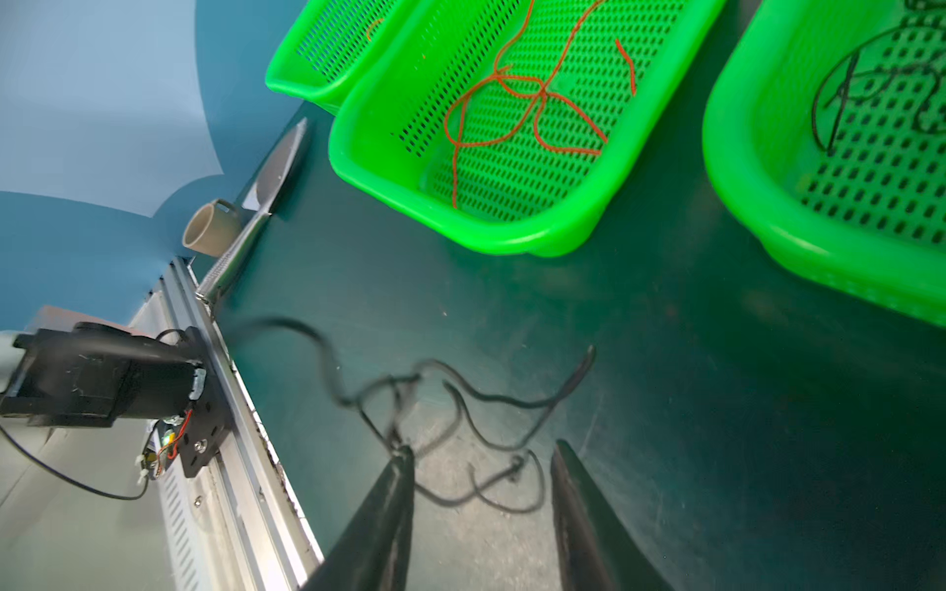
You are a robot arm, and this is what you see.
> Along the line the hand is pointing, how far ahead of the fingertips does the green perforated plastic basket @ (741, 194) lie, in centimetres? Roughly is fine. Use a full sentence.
The gripper's remaining advance to be level with the green perforated plastic basket @ (741, 194) is 7 centimetres.
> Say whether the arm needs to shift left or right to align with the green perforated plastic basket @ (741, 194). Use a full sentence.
To bring the tool in line with the green perforated plastic basket @ (741, 194), nudge it right.
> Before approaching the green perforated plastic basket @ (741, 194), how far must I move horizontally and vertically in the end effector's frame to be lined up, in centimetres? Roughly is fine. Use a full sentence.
Aligning the claw with the green perforated plastic basket @ (741, 194) in the gripper frame takes 11 centimetres to the right and 6 centimetres up.
